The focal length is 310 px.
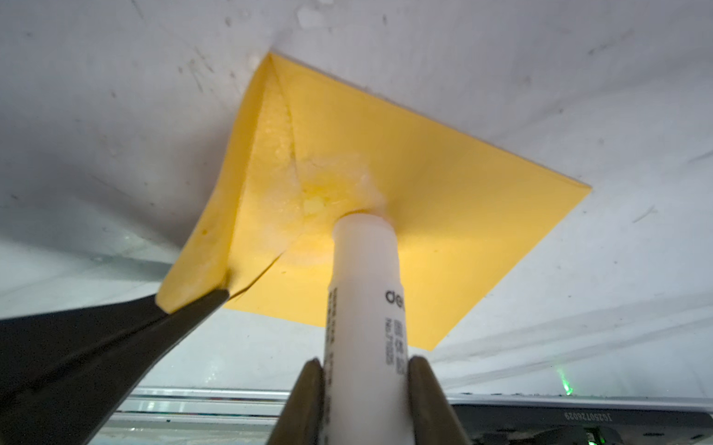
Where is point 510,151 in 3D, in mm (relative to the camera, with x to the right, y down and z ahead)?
(48, -21, 95)

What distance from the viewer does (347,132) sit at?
0.092m

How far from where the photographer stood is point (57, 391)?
0.085 metres

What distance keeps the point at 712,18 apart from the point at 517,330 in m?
0.134

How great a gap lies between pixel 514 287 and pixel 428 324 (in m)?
0.045

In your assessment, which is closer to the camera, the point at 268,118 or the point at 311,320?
the point at 268,118

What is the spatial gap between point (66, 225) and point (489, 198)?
0.513ft

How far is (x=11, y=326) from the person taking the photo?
0.084 m

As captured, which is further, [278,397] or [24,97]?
[278,397]

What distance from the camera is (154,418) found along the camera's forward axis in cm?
25.9

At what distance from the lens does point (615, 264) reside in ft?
0.422

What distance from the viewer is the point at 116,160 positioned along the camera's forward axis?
3.94 inches

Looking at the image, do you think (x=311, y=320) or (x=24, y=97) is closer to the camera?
(x=24, y=97)

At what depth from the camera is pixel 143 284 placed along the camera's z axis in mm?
143

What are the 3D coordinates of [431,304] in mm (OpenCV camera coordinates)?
(35, 35, 149)

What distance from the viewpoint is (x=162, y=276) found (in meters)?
0.139

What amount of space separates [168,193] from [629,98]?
0.477 feet

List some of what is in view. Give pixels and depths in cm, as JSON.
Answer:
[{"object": "glue stick", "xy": [367, 287], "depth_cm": 9.5}]
